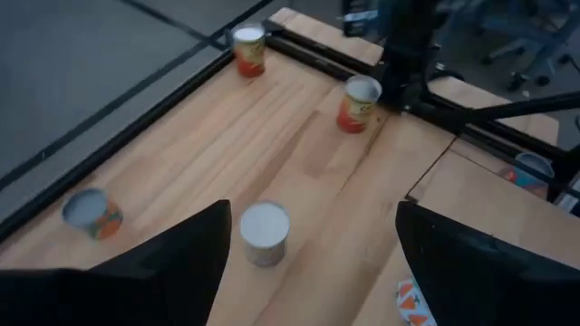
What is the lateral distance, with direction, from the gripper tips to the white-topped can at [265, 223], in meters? Probably 0.047 m left.
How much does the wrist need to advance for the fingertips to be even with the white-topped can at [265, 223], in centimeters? Still 24.9 cm.
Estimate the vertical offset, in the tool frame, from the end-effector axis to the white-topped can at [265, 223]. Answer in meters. Go 0.153 m down.
